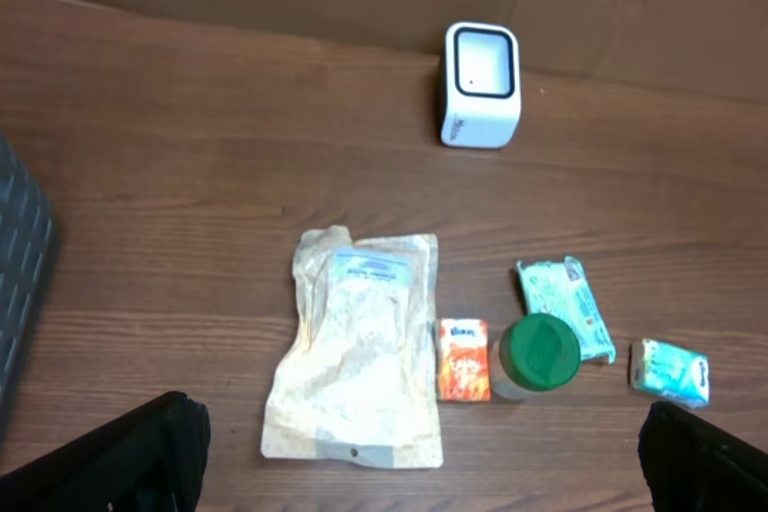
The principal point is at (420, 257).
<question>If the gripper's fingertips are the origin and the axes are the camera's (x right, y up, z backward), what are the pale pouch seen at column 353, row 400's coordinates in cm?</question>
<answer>(-5.7, -9.1, -30.8)</answer>
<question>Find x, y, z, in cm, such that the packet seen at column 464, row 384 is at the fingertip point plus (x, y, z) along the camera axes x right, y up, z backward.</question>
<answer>(4.2, -8.4, -33.3)</answer>
